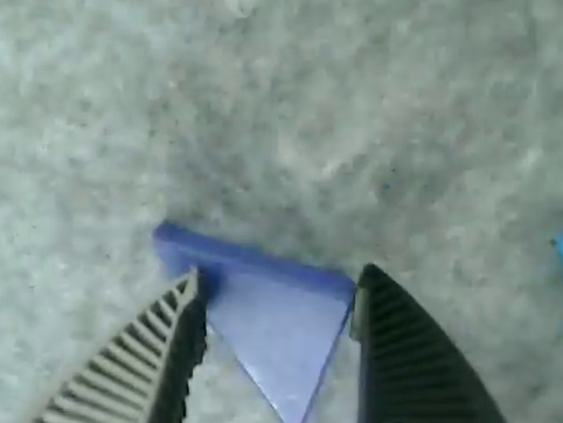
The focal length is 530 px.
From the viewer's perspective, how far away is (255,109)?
0.325 ft

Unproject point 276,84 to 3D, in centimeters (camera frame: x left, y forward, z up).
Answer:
(0.1, 9.8, 2.3)

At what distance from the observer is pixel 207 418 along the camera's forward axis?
0.13m

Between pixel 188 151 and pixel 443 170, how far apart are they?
0.05 m

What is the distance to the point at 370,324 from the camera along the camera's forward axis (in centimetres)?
10.3

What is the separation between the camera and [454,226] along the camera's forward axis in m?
0.11

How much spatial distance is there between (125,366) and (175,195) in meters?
0.03

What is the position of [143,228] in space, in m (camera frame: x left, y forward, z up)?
(0.029, 0.108, -0.003)

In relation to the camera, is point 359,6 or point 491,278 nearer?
point 359,6

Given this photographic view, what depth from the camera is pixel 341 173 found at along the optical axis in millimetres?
106

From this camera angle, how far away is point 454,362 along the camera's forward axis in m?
0.09

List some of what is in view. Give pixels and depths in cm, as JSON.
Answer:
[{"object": "dark blue triangle", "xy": [277, 330], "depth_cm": 11.3}]

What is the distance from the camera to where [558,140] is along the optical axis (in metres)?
0.11

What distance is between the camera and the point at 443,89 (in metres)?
0.10

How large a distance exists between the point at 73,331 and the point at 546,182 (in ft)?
0.35

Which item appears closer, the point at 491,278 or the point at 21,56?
the point at 21,56

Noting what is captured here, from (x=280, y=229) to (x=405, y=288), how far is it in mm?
32
